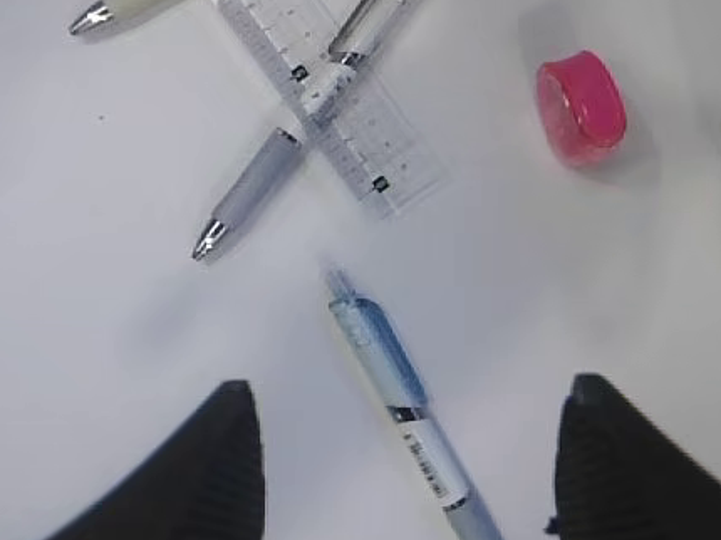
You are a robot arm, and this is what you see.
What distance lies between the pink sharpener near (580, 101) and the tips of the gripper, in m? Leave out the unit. 0.187
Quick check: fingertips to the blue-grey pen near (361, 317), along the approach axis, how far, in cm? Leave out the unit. 15.5
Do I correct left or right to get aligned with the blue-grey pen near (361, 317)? left
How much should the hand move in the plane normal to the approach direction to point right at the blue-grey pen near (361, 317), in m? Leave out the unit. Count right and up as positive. -0.013, -0.078
